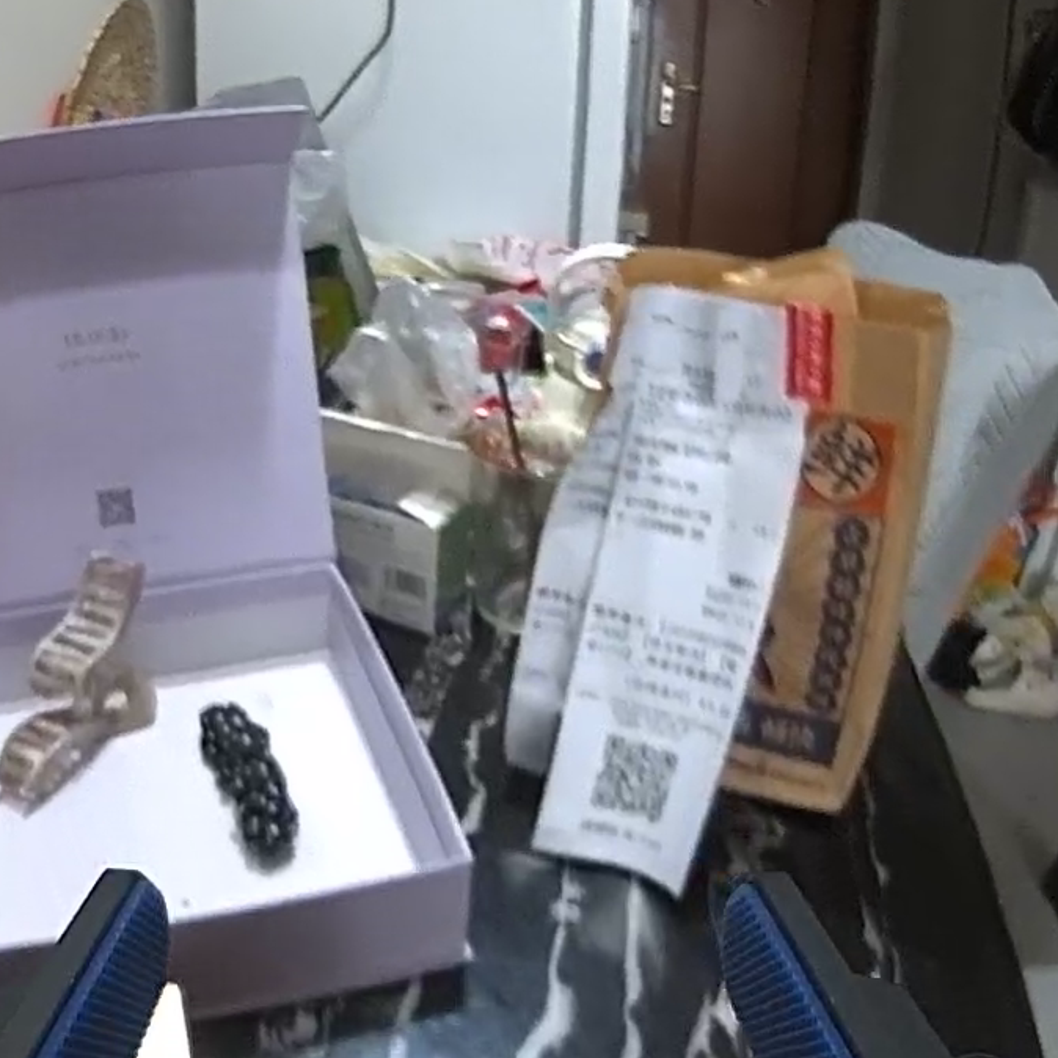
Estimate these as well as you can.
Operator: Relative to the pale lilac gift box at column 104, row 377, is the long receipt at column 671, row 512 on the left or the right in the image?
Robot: right
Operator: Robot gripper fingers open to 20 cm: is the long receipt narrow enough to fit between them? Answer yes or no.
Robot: Yes
